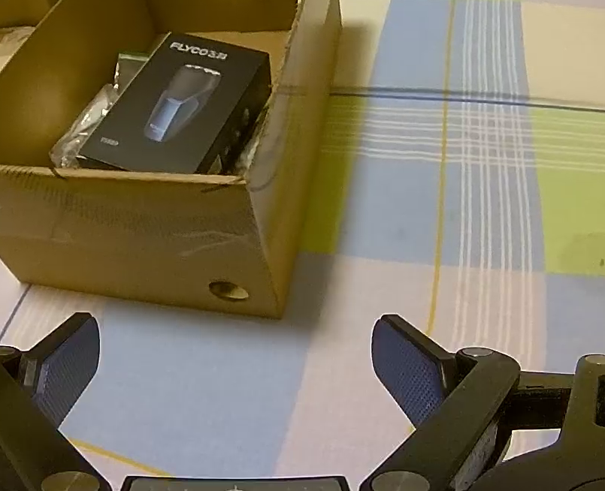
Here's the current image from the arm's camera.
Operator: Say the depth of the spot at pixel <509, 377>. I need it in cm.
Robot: 9 centimeters
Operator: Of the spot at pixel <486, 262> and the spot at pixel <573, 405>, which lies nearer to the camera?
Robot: the spot at pixel <573, 405>
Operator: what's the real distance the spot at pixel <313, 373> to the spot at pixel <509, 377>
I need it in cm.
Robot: 26 centimeters
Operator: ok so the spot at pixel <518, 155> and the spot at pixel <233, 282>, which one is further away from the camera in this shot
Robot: the spot at pixel <518, 155>
